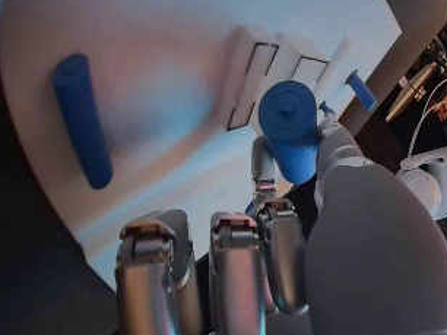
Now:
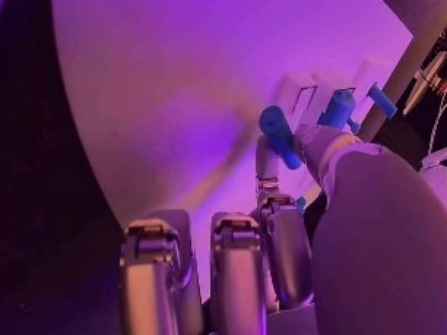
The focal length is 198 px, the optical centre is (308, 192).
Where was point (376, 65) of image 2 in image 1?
[357, 47]
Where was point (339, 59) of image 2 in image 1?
[313, 27]
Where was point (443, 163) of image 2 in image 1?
[422, 167]
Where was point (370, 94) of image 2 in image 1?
[349, 81]
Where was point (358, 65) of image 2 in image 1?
[337, 42]
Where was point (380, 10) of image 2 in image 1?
out of view
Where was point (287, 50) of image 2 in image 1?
out of view
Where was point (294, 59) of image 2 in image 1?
[253, 9]
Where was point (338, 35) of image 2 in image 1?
out of view
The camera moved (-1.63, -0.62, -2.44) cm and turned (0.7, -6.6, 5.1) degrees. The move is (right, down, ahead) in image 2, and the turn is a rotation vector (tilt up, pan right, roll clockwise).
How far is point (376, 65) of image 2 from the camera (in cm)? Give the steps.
Same point in image 1: (357, 47)
Lens distortion: too large to triangulate
Depth by eye ~ 20.6 cm
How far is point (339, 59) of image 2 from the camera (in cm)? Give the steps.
Same point in image 1: (313, 27)
Lens distortion: too large to triangulate
Depth by eye ~ 14.9 cm
